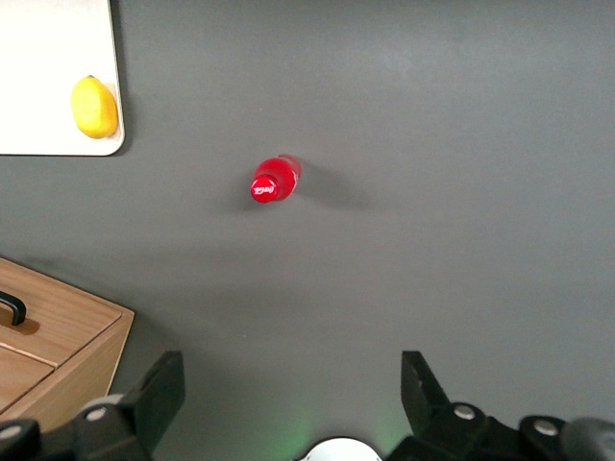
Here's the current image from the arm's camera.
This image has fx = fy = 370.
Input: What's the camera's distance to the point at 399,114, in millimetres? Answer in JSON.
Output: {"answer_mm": 534}
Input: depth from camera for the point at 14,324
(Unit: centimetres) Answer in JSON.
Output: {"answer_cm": 48}
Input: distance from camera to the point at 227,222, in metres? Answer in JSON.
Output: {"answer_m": 0.58}
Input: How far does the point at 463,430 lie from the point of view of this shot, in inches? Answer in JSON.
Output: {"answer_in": 3}
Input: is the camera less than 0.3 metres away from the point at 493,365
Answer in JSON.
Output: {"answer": false}
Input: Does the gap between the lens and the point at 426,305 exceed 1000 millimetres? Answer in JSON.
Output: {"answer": false}
